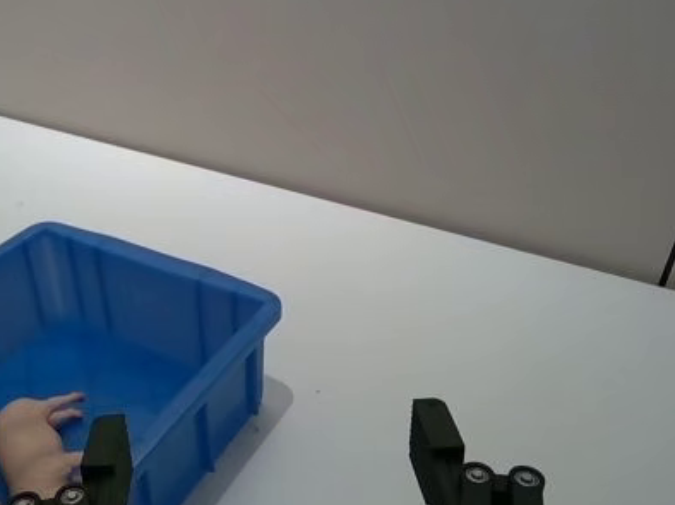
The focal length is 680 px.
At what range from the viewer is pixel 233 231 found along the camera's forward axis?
1.814 feet

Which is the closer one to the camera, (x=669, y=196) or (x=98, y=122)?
(x=669, y=196)

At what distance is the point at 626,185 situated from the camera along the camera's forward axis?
50.2cm

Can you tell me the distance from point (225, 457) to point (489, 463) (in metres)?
0.14

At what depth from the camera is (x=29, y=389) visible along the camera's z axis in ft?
1.24

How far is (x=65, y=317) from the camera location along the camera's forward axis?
1.409ft

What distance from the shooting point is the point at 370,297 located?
19.25 inches

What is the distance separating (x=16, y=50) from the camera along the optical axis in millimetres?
682

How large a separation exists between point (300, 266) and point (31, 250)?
19.9 centimetres

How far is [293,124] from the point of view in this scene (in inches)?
23.20

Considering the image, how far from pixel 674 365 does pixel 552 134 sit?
175mm

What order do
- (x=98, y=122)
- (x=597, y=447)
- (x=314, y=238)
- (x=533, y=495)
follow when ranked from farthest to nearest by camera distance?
(x=98, y=122)
(x=314, y=238)
(x=597, y=447)
(x=533, y=495)

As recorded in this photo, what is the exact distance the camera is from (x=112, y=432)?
0.16m

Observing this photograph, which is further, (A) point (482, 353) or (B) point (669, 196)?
(B) point (669, 196)

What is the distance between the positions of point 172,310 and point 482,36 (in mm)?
290

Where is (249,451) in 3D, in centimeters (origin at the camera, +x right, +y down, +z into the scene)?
(-4.8, 10.8, 36.2)

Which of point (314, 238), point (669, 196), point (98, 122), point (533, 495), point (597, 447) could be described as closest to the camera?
point (533, 495)

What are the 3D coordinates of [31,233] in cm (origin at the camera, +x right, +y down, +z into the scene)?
(-19.0, -1.2, 39.9)

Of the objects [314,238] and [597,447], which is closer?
[597,447]

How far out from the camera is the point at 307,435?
37.5 centimetres

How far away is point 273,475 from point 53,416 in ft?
0.40

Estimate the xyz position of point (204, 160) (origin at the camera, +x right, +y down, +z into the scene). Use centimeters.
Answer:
(-13.0, -9.0, 64.9)

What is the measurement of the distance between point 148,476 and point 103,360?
5.66 inches
